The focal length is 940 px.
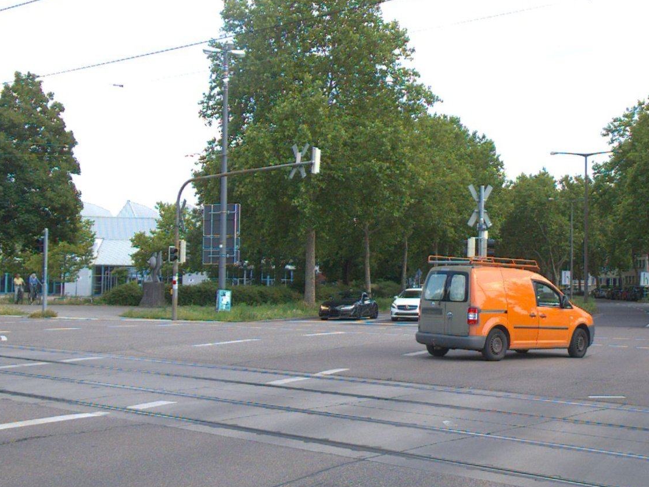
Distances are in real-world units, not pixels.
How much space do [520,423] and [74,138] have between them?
2015 inches

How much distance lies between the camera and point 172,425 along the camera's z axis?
32.7ft

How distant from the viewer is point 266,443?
884 centimetres

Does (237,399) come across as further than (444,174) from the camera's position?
No

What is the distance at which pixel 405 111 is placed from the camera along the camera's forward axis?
51.6m

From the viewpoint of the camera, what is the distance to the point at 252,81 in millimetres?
48338

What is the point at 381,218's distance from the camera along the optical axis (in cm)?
6529

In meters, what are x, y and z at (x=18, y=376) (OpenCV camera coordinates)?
(-4.71, 1.96, 14.71)

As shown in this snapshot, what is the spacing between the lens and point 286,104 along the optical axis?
4491 centimetres

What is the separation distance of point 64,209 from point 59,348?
35.7 m

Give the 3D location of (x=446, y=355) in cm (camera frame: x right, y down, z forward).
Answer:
(252, 220, 1916)

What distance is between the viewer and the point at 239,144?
50.5m

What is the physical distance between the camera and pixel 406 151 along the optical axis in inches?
1890

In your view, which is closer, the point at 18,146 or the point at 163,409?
the point at 163,409

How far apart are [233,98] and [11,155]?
494 inches

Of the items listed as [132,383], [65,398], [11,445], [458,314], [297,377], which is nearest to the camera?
[11,445]

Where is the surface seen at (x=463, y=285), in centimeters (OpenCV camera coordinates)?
(266, 76, 1774)

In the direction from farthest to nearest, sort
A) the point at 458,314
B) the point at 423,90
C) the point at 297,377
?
1. the point at 423,90
2. the point at 458,314
3. the point at 297,377

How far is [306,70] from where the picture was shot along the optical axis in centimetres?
4857

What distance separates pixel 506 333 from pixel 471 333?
0.97 m

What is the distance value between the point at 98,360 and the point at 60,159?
4212 centimetres

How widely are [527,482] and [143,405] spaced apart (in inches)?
223
